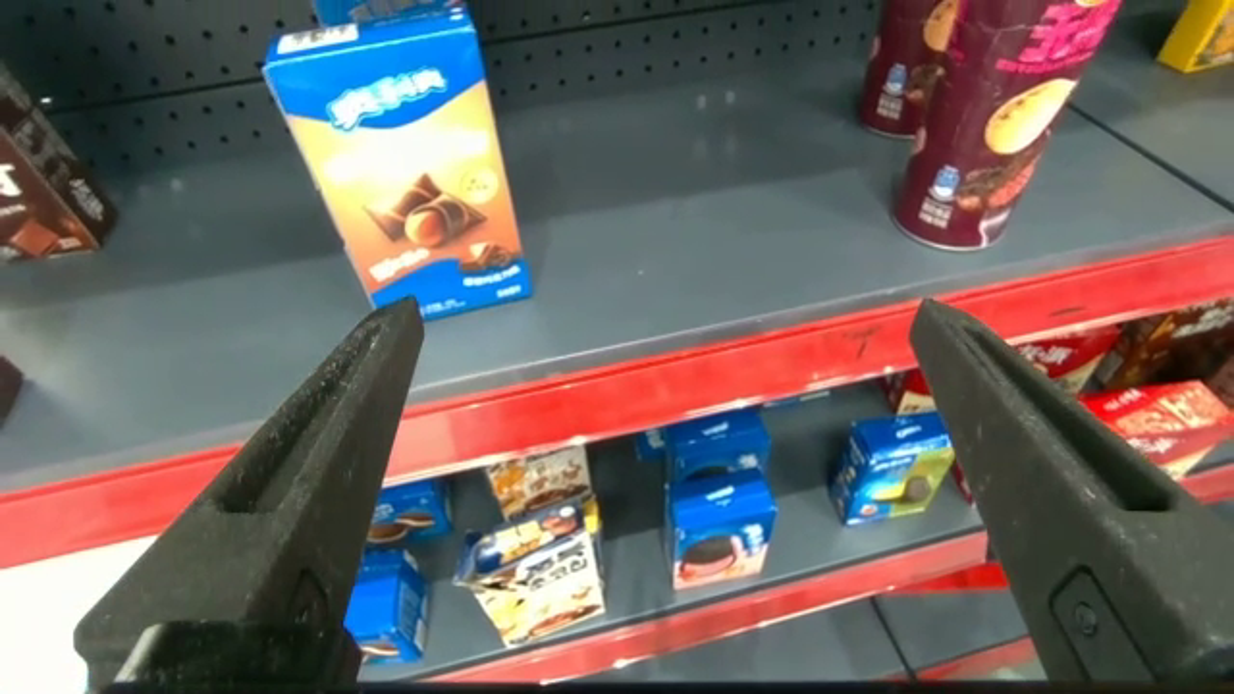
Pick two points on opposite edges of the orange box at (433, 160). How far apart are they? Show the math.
Actual size: about 8.3 cm
Endpoints: (317, 186), (498, 146)
Size in pixels = sqrt((498 - 317)^2 + (186 - 146)^2) = 185 px
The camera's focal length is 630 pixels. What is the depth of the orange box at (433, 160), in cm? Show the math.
Depth = focal length * actual size / size in pixels = 630 * 8.3 / 185 = 28.3 cm
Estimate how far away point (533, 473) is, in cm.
67.7
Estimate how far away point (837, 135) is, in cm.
47.5
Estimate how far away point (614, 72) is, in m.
0.523
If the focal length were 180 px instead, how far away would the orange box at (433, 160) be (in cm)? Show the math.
Depth = focal length * actual size / size in pixels = 180 * 8.3 / 185 = 8.1 cm
